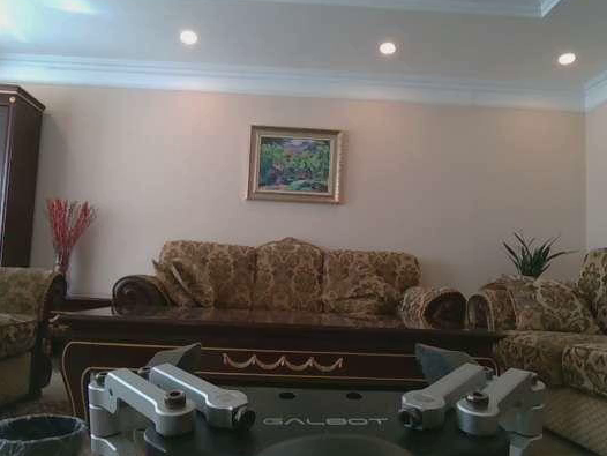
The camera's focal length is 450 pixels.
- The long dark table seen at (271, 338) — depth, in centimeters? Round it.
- Around 160 cm.
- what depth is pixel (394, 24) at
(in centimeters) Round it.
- Roughly 313 cm.
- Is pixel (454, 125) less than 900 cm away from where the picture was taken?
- Yes
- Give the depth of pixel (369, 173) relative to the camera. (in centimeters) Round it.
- Estimated at 377 cm.
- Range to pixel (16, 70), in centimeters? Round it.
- About 367 cm from the camera.
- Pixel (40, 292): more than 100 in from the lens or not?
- No
